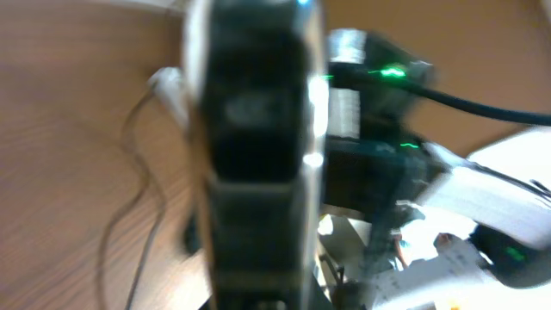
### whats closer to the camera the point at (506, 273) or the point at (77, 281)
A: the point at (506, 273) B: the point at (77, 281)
B

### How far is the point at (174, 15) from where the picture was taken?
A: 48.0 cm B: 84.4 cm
B

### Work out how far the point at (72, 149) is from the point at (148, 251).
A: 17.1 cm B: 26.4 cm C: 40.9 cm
A

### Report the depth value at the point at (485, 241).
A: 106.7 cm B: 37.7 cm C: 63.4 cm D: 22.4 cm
B

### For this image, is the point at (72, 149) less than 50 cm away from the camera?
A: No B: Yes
B

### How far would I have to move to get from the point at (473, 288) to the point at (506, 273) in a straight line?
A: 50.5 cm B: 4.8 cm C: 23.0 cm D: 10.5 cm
B

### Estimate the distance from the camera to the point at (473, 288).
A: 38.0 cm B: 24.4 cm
A

